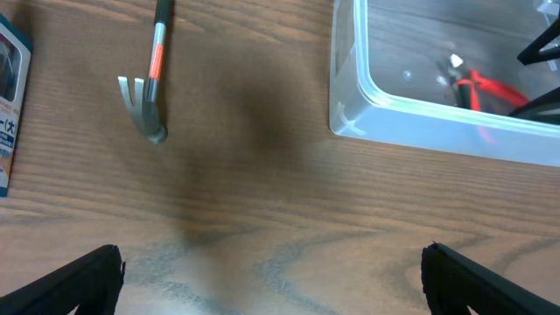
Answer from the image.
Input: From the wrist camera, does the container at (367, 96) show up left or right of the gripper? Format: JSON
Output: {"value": "right"}
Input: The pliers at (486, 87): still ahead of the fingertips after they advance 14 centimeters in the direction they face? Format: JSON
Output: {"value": true}
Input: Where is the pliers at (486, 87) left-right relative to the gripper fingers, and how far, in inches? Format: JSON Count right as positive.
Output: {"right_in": 9.0}
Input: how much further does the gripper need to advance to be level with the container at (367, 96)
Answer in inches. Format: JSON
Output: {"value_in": 4.1}
